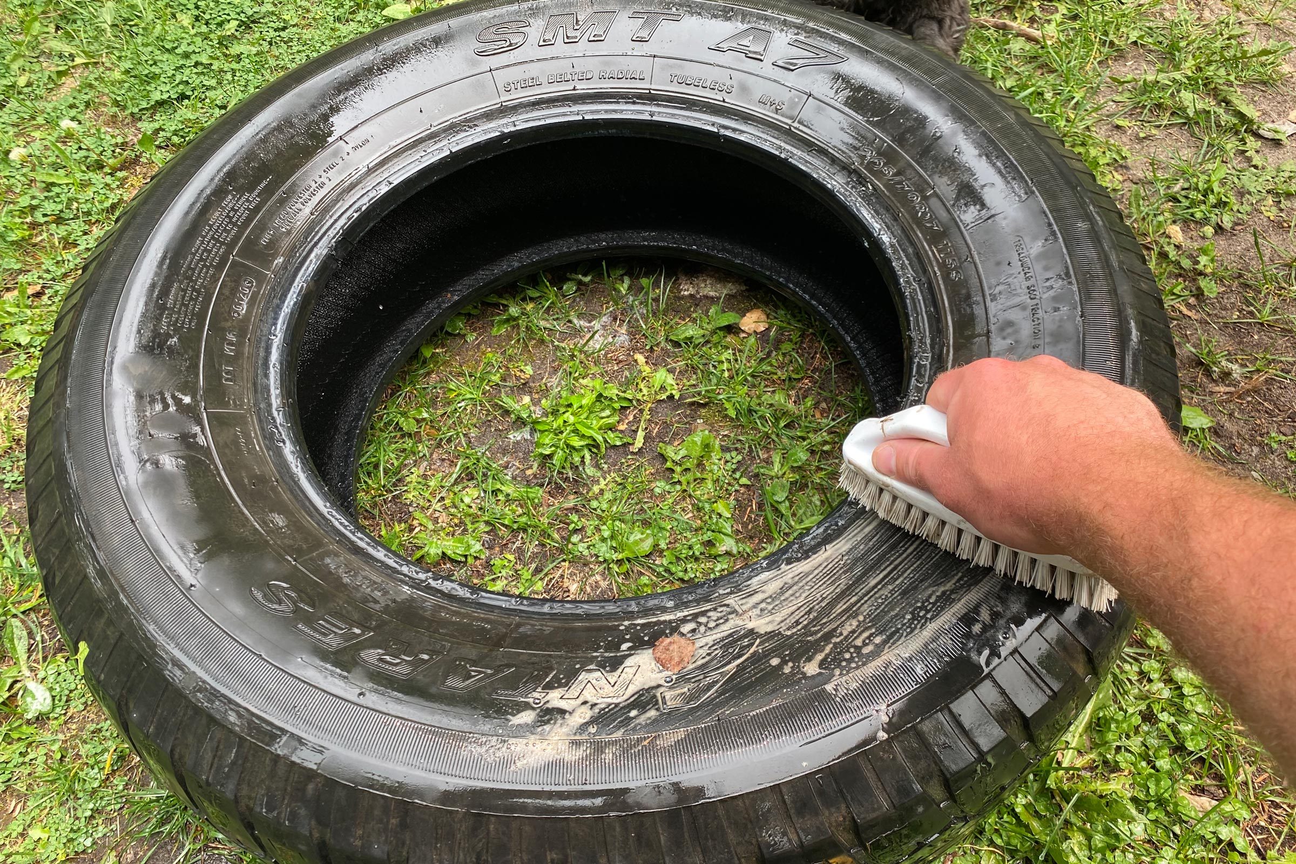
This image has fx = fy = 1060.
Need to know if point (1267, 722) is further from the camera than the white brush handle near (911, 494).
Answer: no
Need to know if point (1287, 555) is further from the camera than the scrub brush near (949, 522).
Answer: no
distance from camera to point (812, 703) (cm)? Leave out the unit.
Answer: 55.3
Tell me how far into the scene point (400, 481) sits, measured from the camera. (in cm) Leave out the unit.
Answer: 87.3
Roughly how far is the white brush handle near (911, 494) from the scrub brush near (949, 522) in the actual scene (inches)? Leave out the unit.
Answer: 1.0
